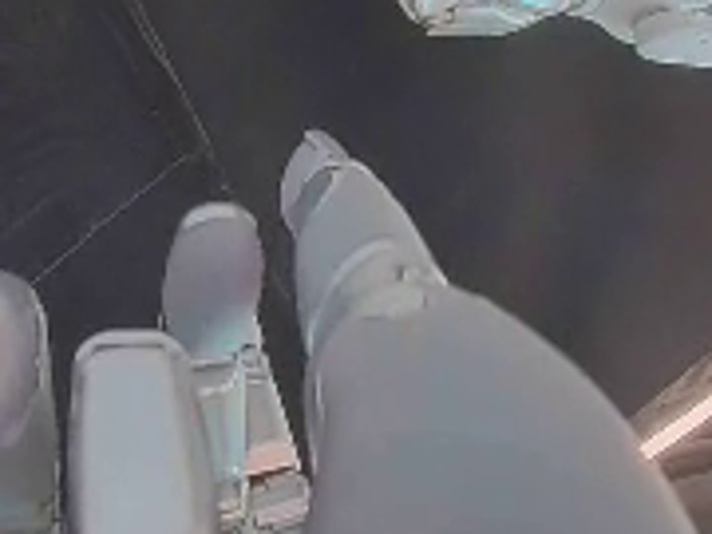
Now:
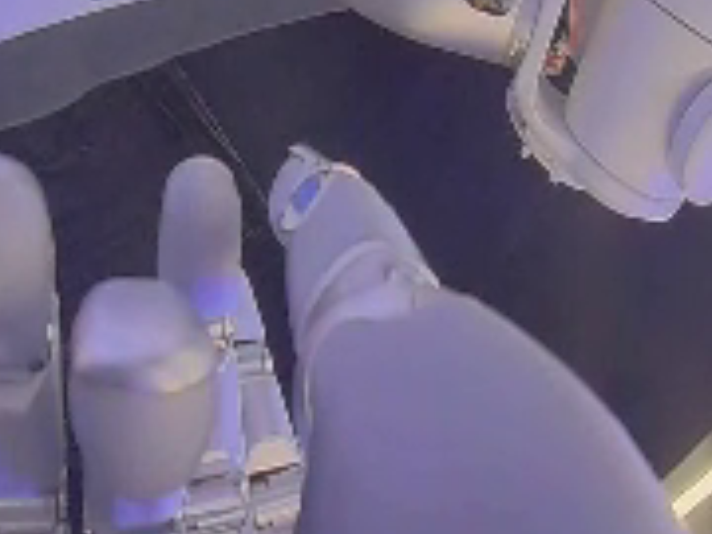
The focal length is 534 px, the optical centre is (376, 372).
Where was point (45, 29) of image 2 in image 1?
out of view
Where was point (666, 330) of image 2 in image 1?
[591, 315]
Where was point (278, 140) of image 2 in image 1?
[219, 65]
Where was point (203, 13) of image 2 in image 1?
out of view
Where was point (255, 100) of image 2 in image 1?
[199, 20]
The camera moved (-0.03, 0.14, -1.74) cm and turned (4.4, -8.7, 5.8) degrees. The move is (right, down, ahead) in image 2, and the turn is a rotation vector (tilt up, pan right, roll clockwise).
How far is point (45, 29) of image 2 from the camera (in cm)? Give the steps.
Match in image 1: out of view, so can't triangulate
Depth ≈ 24.5 cm
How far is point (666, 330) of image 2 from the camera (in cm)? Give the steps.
Match in image 1: (591, 315)
Lens distortion: too large to triangulate
Depth ≈ 105.6 cm
